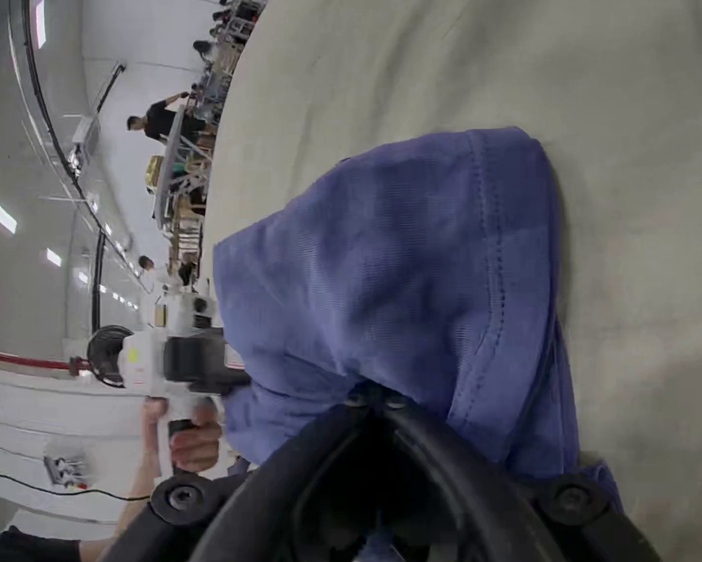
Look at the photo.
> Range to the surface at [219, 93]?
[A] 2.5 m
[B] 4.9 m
B
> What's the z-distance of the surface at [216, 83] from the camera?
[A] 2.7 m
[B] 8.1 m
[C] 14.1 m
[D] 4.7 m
D
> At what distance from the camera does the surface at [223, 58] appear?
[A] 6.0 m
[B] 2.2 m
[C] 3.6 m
C
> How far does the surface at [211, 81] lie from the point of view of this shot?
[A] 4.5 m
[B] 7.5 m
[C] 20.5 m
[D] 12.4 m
A
